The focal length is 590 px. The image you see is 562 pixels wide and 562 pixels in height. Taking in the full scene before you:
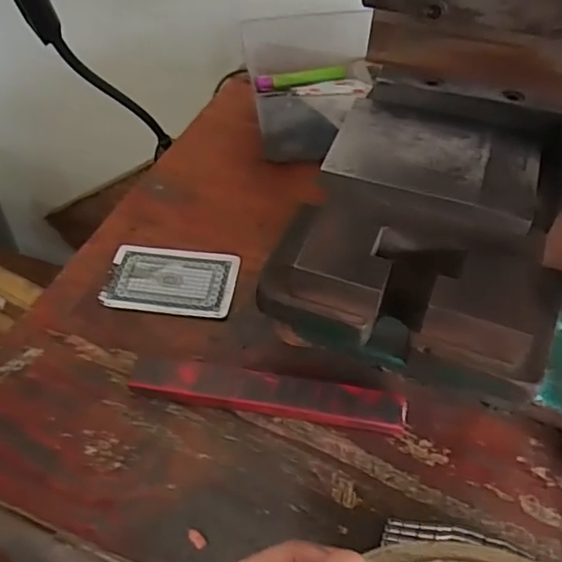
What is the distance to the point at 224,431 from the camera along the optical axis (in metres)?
0.32

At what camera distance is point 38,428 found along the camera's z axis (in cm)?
30.9

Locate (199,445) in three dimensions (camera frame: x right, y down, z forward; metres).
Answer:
(-0.044, 0.088, 0.310)

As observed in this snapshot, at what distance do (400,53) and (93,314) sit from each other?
23.3cm

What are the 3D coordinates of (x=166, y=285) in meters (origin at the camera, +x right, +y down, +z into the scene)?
(-0.077, 0.003, 0.386)

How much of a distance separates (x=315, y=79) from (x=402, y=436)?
0.34m

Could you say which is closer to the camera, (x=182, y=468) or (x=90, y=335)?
(x=182, y=468)

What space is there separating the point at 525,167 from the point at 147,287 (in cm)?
23.4

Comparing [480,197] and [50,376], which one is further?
[50,376]

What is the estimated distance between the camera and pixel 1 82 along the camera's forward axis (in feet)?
3.04

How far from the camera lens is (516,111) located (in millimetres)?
322

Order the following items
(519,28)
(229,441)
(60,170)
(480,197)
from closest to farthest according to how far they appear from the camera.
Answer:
(519,28)
(480,197)
(229,441)
(60,170)

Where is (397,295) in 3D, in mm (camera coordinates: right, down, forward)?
(56, 7, 286)

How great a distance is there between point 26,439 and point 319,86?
375 millimetres

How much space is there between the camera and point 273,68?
0.55m

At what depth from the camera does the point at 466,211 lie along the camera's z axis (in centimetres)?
27.9

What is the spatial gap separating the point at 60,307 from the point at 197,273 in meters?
0.09

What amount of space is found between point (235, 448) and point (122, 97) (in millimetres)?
297

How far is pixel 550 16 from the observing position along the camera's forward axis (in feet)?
0.72

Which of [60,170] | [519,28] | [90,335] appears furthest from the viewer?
[60,170]

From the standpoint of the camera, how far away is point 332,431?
321 millimetres

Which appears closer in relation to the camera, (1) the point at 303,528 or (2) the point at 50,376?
(1) the point at 303,528

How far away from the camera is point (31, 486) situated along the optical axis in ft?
0.96
